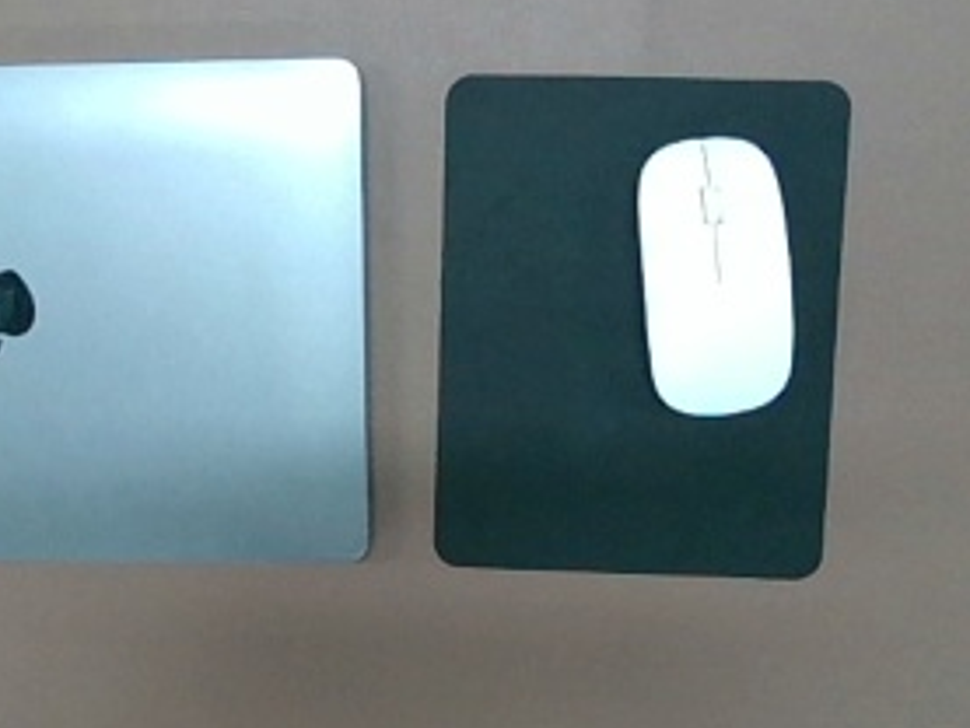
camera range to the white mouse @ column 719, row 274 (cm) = 53.5
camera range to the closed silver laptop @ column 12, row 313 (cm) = 57.4
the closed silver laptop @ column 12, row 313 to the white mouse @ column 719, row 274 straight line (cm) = 29.2
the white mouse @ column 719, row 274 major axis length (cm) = 11.1
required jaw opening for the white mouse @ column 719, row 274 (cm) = 5.8
